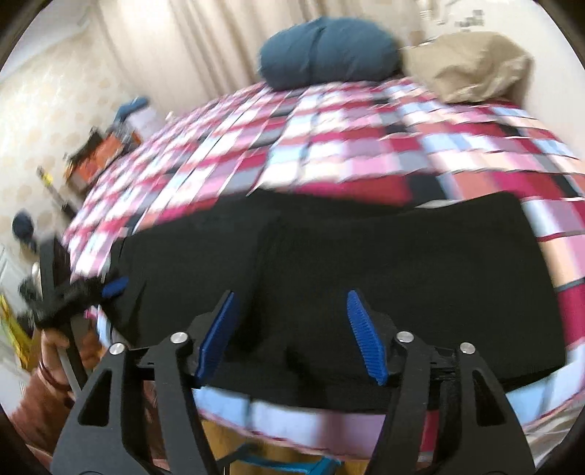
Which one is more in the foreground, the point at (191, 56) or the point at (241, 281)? the point at (241, 281)
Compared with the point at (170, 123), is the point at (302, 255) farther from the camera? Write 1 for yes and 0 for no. 0
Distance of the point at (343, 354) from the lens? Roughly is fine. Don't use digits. fourteen centimetres
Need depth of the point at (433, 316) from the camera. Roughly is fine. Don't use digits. fourteen centimetres
